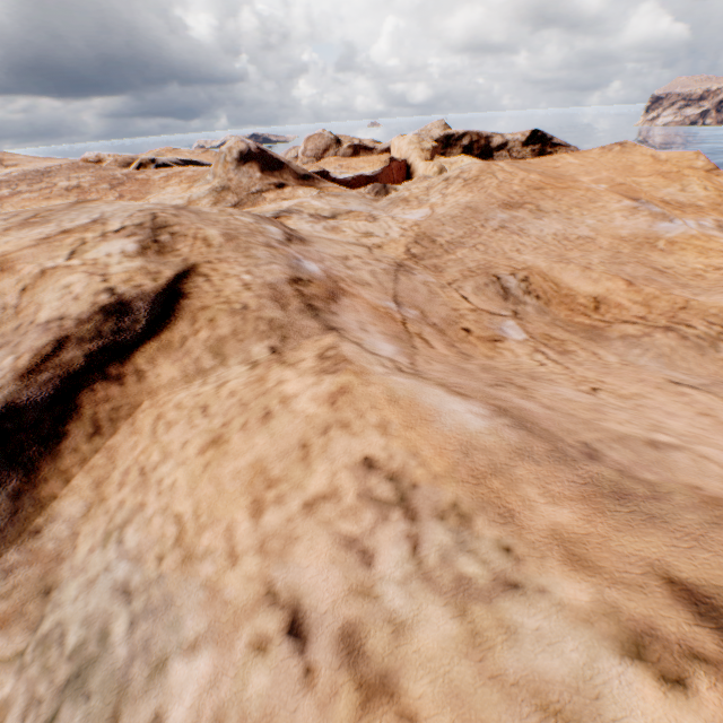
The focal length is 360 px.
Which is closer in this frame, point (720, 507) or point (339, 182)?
point (720, 507)

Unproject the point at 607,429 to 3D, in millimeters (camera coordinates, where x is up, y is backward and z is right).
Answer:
(-493, -2609, 1774)

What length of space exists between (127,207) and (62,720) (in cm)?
694

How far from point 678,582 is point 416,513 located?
1169 millimetres

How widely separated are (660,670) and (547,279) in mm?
7337

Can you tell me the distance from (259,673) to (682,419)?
152 inches

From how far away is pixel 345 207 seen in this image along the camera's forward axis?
11.9m

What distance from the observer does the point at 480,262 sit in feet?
26.2

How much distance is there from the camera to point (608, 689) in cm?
125

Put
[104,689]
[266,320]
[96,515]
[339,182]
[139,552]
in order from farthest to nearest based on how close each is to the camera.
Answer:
[339,182] → [266,320] → [96,515] → [139,552] → [104,689]

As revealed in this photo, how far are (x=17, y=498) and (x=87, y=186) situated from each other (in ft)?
74.8

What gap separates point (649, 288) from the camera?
6.71 meters

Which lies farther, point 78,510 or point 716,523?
point 78,510

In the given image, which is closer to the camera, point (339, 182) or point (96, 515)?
point (96, 515)

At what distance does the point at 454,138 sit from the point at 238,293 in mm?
58453

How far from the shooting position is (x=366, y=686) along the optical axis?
1521 millimetres

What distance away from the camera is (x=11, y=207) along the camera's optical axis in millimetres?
16766

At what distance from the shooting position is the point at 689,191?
10281 mm

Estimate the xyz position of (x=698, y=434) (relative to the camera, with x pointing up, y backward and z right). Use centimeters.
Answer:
(-58, -289, 270)

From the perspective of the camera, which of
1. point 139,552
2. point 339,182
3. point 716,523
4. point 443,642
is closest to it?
point 443,642

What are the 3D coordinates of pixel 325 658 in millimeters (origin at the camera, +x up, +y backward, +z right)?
(-1400, -1707, -168)

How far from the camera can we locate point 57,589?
2.87 meters

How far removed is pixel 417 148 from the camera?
42812mm
